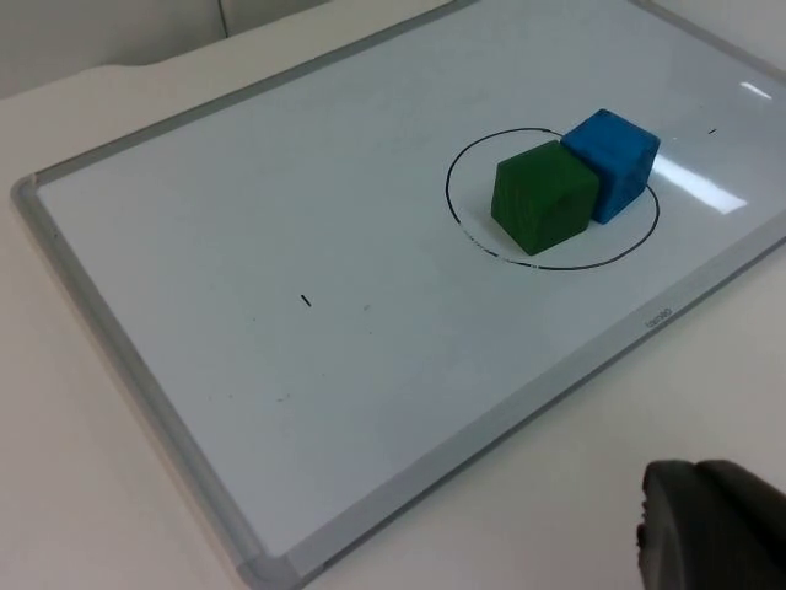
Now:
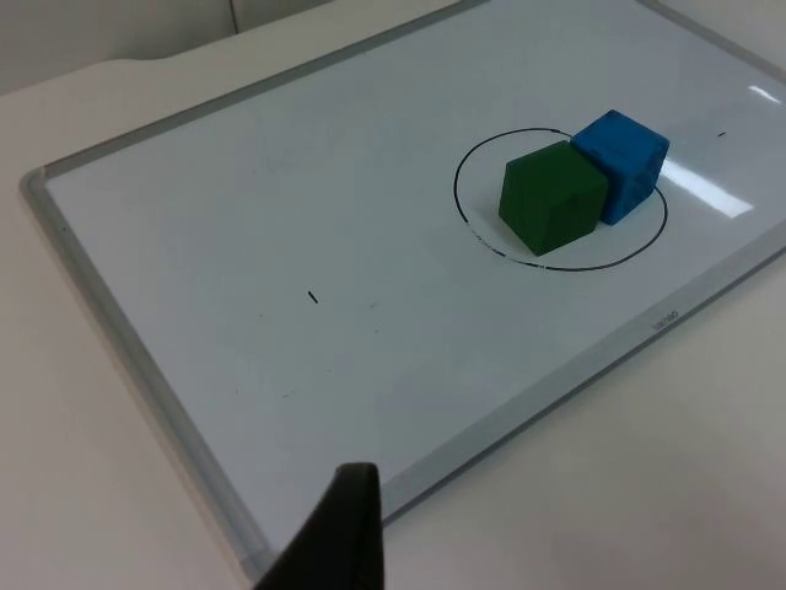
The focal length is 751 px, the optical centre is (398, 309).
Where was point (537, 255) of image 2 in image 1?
[529, 254]
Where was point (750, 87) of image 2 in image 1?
[742, 84]
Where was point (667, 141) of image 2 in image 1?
[657, 139]
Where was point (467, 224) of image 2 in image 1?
[459, 224]
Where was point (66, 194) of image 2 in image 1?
[57, 200]
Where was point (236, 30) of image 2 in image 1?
[226, 33]
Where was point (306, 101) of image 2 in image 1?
[297, 104]
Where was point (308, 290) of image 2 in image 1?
[301, 294]
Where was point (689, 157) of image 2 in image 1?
[681, 155]
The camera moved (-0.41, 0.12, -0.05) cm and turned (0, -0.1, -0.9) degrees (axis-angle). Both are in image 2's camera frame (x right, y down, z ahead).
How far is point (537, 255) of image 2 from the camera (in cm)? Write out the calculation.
Same point in image 1: (529, 254)
Lens distortion: small
Corrected for the turn = (529, 254) rotated by (0, 0.1, 0.9) degrees = (531, 256)
Parallax in x = 531 - 537 = -6 px, too small to triangulate
Depth by eye ~ 51.8 cm
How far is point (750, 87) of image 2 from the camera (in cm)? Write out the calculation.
Same point in image 1: (742, 84)
Lens distortion: small
Corrected for the turn = (742, 84) rotated by (0, 0.1, 0.9) degrees = (747, 89)
Parallax in x = 747 - 750 = -3 px, too small to triangulate
Depth by eye ~ 64.3 cm
